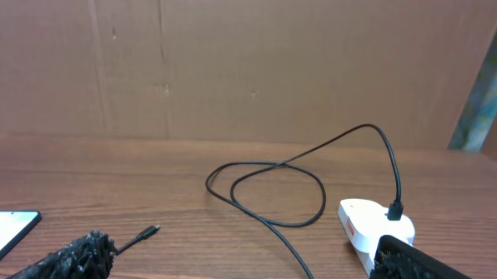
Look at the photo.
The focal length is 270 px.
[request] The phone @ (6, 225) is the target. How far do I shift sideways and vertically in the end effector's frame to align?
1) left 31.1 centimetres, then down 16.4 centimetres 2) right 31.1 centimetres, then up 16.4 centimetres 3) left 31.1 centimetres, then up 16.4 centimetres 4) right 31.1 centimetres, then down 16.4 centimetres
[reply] 1
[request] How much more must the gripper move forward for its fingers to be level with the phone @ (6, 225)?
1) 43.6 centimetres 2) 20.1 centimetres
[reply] 2
